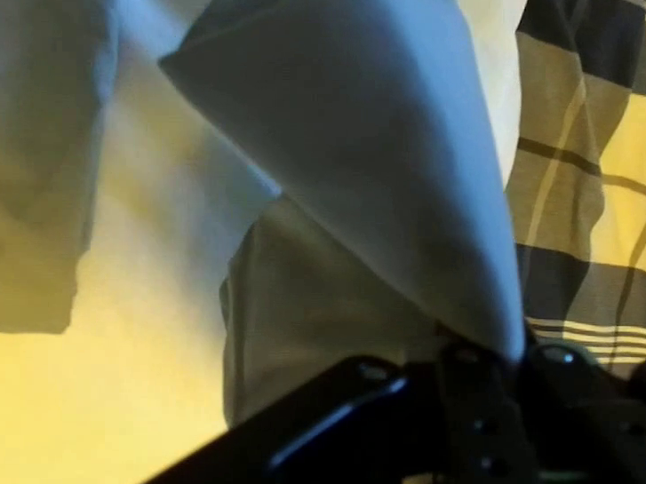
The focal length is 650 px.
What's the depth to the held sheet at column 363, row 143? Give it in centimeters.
Around 14.8 centimeters.
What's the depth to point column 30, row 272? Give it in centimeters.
Around 30.3 centimeters.
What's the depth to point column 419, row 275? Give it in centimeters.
Around 14.2 centimeters.
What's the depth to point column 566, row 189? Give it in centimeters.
Around 54.4 centimeters.
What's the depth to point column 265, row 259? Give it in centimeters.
Around 18.3 centimeters.
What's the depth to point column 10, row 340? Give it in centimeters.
Around 31.1 centimeters.
